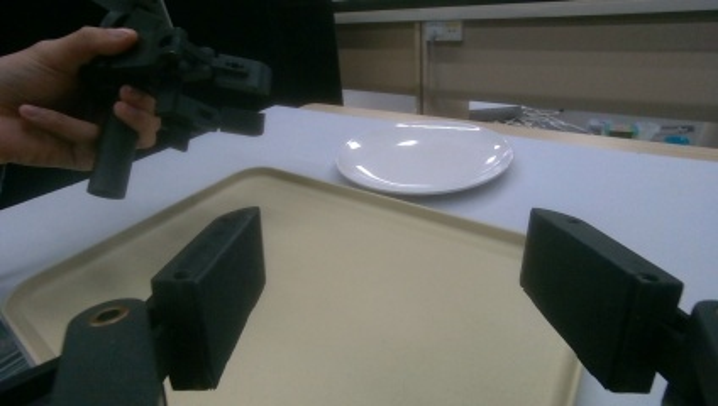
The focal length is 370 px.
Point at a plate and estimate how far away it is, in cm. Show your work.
Location: (422, 156)
Endpoints: (337, 158), (512, 158)
Size in the image = 512 - 337 = 175 px
Physical size ~ 19.7 cm
Distance from the camera = focal length * physical size / size in the image = 370 * 19.7 / 175 = 41.7 cm
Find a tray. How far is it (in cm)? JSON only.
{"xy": [397, 320], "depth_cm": 23.8}
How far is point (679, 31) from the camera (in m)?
1.07
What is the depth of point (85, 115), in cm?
29.0
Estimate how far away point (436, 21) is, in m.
1.51
